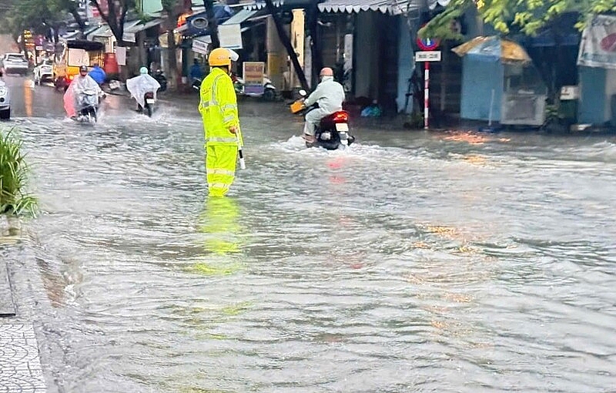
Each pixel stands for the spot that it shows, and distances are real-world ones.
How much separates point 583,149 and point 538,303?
34.7ft

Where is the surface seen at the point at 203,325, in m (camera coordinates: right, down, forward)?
(-0.64, 0.79, 5.90)

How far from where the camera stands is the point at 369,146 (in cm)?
1714

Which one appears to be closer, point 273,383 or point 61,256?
point 273,383

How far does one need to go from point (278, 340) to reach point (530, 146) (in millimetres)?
12405

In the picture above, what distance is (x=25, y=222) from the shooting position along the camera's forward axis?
8625 mm

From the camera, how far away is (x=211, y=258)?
25.3 feet

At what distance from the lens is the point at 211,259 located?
303 inches

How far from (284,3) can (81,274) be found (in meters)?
20.0

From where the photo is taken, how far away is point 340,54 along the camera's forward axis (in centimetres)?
2973

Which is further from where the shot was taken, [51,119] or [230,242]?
[51,119]

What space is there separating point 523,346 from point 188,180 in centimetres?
743

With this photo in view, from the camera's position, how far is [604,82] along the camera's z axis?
20.2 metres

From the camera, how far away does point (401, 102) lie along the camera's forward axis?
25.4 m

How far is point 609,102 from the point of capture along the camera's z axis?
2014cm

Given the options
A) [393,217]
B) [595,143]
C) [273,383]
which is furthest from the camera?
[595,143]

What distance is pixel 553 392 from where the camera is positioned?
482cm

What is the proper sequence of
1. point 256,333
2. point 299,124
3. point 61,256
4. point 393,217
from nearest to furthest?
point 256,333, point 61,256, point 393,217, point 299,124

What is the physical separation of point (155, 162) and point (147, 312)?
831cm

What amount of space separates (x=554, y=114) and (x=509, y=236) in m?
11.8

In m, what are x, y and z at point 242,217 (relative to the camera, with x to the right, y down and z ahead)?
(-0.65, 0.21, 9.66)

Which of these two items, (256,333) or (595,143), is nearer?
(256,333)

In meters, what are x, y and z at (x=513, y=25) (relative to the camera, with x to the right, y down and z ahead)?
(4.09, -3.40, 19.17)
